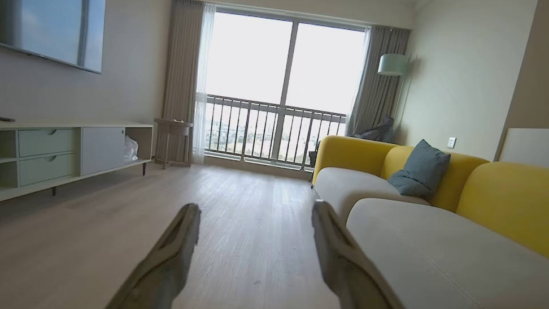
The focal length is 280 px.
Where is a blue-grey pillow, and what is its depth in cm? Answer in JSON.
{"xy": [421, 174], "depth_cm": 171.8}
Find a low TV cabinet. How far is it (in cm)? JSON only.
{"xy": [23, 153], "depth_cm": 136.6}
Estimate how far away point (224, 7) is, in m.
3.561
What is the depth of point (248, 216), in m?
2.012
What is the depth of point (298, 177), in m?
3.673
